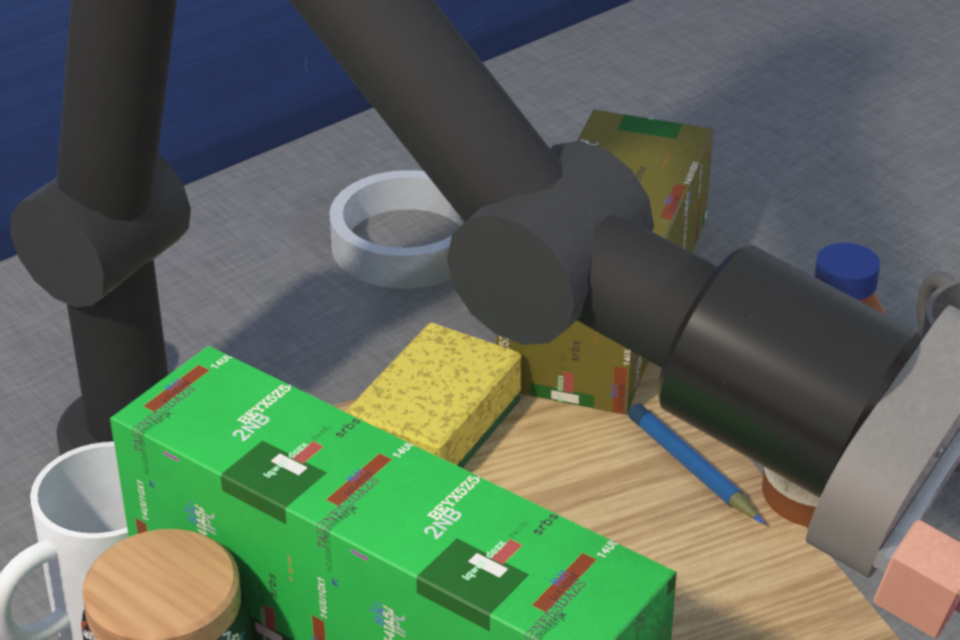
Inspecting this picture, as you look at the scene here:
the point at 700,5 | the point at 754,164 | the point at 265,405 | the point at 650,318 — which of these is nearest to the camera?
the point at 650,318

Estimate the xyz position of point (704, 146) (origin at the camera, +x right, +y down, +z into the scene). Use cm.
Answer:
(13.3, -10.3, 117.0)

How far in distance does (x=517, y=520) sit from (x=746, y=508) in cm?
27.1

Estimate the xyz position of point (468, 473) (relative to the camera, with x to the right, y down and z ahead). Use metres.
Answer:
(-0.005, 0.061, 0.786)

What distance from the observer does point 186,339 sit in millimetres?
1132

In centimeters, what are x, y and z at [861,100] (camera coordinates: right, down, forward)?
(26.0, -14.9, 134.0)

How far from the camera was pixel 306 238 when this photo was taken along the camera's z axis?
1212mm

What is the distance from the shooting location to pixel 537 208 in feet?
2.48

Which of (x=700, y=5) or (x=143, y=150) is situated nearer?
(x=143, y=150)

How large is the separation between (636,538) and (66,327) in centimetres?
36.5

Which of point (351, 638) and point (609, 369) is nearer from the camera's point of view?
point (351, 638)

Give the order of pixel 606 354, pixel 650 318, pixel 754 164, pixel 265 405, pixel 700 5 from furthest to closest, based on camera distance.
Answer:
1. pixel 700 5
2. pixel 754 164
3. pixel 606 354
4. pixel 265 405
5. pixel 650 318

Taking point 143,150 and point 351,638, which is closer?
point 351,638

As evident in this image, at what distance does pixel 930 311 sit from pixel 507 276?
13.32 inches

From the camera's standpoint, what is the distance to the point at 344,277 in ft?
3.87

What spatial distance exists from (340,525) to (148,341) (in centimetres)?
24.8

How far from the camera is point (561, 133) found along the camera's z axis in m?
1.31

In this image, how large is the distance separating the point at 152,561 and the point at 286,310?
0.38m

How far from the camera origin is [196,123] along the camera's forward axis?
1.41 meters

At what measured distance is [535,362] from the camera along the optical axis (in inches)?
42.25

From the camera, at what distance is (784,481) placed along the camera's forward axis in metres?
1.00

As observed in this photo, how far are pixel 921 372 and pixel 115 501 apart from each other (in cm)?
42.0

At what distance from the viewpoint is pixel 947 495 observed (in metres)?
1.02
